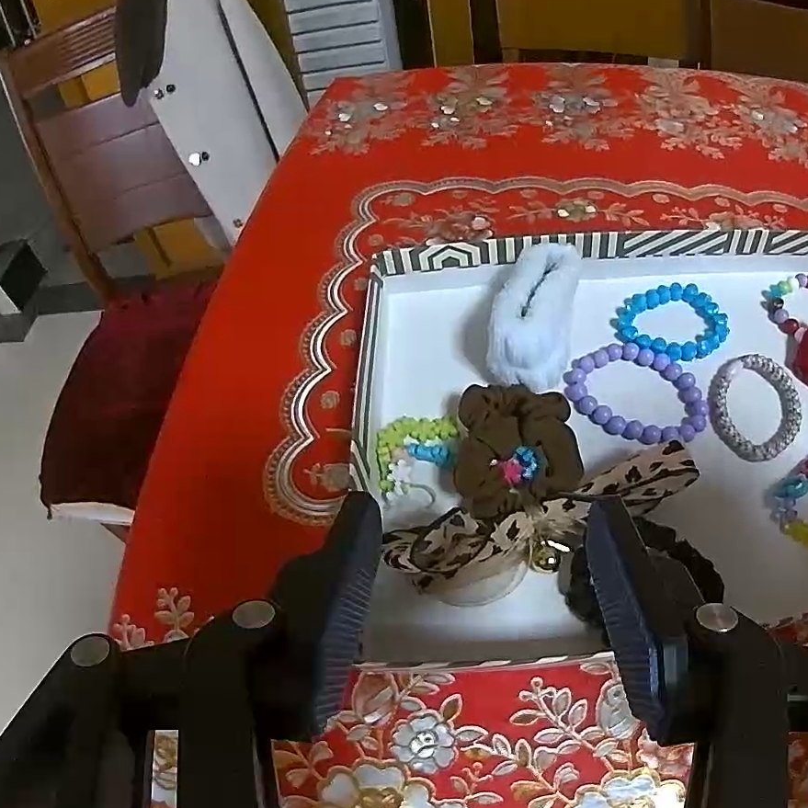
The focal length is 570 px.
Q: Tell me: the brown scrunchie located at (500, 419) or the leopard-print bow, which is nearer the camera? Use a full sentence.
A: For the brown scrunchie located at (500, 419) versus the leopard-print bow, closer to the camera is the leopard-print bow.
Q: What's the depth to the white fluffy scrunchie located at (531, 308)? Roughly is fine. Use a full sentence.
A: The estimated depth of the white fluffy scrunchie located at (531, 308) from the camera is 27 centimetres.
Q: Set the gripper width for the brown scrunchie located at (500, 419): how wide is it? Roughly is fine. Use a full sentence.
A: The span of the brown scrunchie located at (500, 419) from edge to edge is 5 centimetres.
